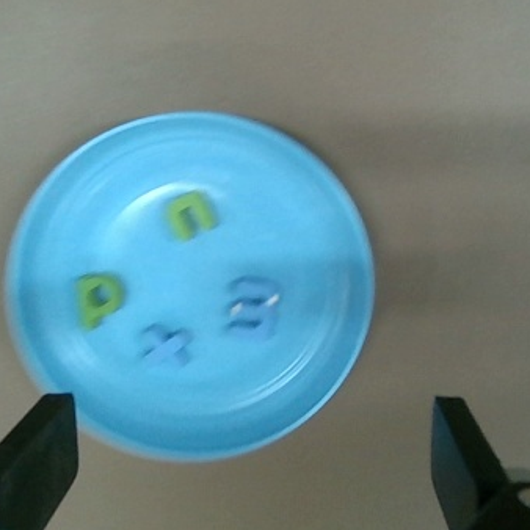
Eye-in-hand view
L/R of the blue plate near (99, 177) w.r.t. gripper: left
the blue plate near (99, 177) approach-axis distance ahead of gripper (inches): 7.1
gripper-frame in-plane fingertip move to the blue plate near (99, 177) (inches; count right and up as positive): -3.8, 2.3
